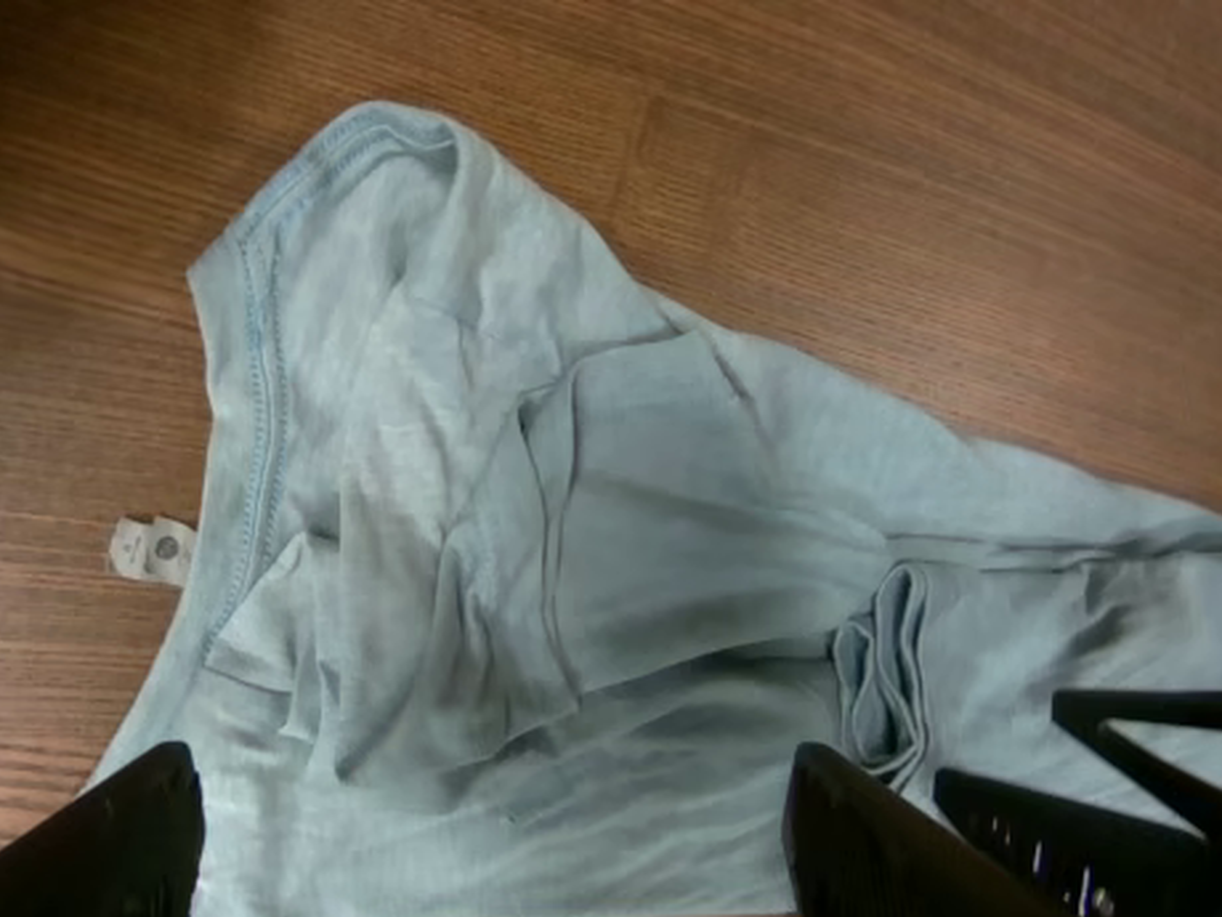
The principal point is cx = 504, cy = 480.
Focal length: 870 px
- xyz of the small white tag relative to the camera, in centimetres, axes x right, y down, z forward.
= (-9.7, 1.8, 23.6)
